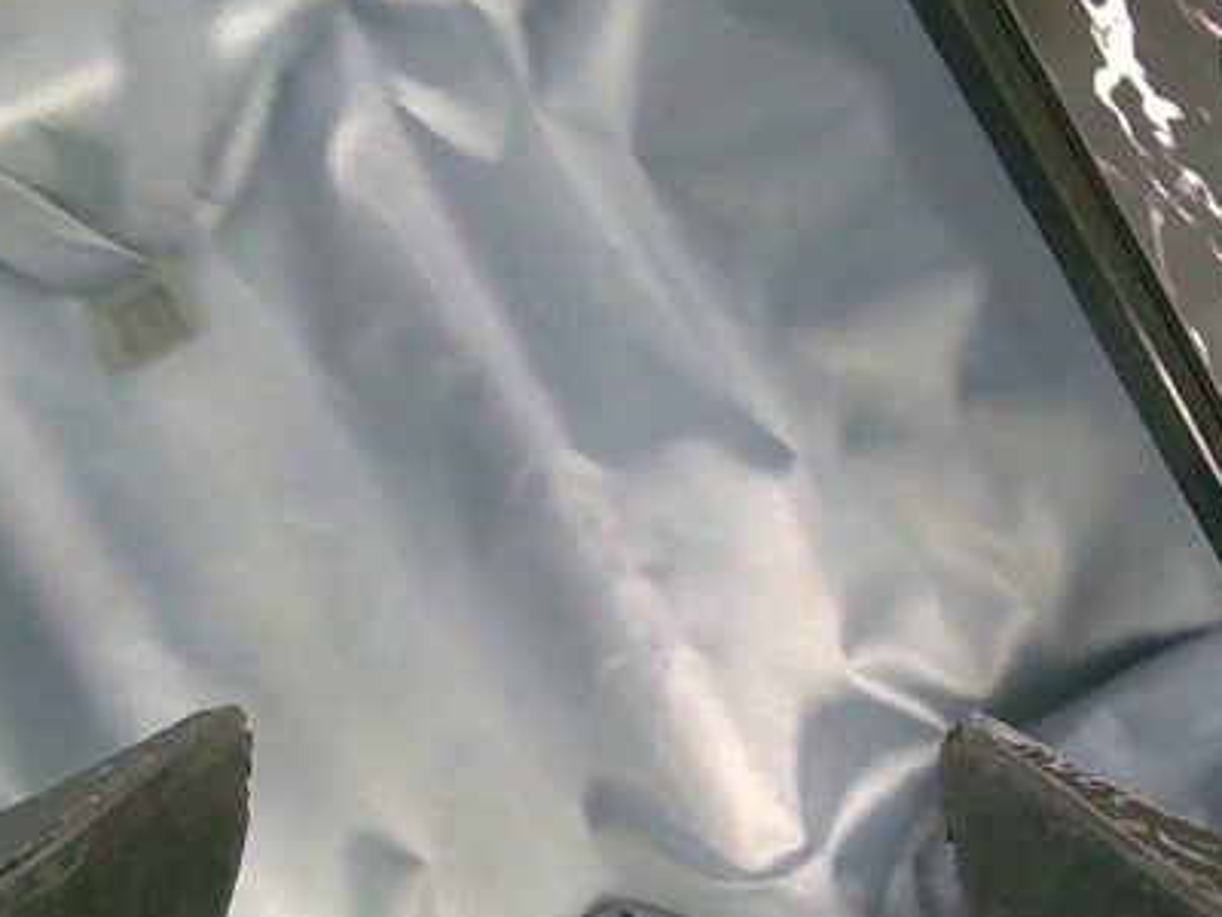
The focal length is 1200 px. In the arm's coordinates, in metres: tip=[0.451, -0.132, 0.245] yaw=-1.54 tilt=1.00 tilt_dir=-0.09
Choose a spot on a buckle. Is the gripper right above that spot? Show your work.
Buckle: pixel (139, 310)
Going straight down, the gripper lands at: (464, 729)
Offset right in the picture: about -0.098 m
Offset up in the picture: about 0.120 m
Picture right, in the arm's axes = (cos(yaw), sin(yaw)) = (cos(-1.54), sin(-1.54)) = (0.031, -1.000)
Picture up, in the arm's axes = (-sin(yaw), cos(yaw)) = (1.000, 0.031)
Move = offset right * picture right + offset up * picture up = -0.098 * (0.031, -1.000) + 0.120 * (1.000, 0.031) = (0.117, 0.102) m
Target = tip + move = (0.451, -0.132) + (0.117, 0.102) = (0.568, -0.030) m
Length of the move = sqrt(0.117^2 + 0.102^2) = 0.155 m
Lined up (within 0.02 m)? 0.155 >= 0.02, so no
